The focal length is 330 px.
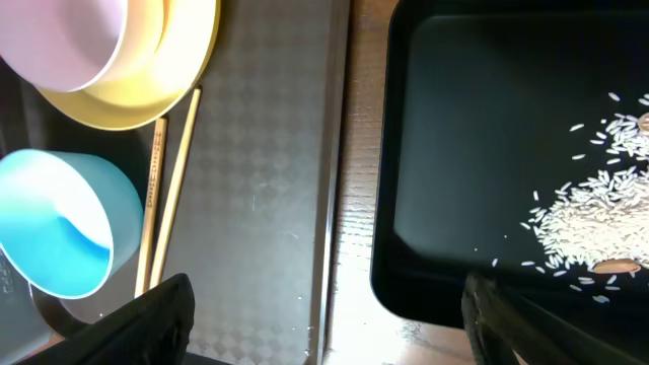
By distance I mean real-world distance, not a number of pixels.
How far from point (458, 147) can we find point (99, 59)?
266 millimetres

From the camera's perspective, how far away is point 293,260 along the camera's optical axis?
0.252 meters

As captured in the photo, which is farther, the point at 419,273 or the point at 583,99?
the point at 419,273

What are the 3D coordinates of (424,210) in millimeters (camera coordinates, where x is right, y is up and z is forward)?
(68, -20, 218)

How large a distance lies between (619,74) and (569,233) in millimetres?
92

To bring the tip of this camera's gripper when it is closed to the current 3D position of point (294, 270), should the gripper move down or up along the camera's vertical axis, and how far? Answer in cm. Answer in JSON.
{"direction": "down", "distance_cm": 3.4}

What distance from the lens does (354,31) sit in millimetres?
205

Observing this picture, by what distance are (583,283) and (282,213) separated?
0.201 meters

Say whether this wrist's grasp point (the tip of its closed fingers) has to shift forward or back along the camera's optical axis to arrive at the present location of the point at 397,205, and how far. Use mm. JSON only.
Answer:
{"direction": "forward", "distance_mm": 127}

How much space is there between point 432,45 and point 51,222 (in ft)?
1.137

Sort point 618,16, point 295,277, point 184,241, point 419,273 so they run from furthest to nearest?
1. point 184,241
2. point 295,277
3. point 419,273
4. point 618,16

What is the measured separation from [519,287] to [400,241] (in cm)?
8.2

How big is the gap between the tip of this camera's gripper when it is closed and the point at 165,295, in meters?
0.042

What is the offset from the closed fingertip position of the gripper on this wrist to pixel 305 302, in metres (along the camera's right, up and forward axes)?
(-0.012, -0.061, 0.163)

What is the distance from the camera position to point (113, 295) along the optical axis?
0.311 m

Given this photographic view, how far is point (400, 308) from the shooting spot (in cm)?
20.1

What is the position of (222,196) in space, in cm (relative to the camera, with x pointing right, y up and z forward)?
(-7.7, -1.2, 25.5)

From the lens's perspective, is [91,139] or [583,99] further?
[91,139]

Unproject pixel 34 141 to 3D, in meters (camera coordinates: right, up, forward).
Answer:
(-0.256, 0.035, 0.291)

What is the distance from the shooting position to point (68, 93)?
25.4 centimetres

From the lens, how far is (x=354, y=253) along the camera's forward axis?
24.1 cm

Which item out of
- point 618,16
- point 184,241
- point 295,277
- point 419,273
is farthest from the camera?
point 184,241

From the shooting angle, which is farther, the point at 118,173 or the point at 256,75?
the point at 118,173

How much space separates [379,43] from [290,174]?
0.105 meters

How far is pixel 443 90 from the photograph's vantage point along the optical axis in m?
0.199

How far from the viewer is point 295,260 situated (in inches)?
9.90

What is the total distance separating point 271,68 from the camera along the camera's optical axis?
0.731 feet
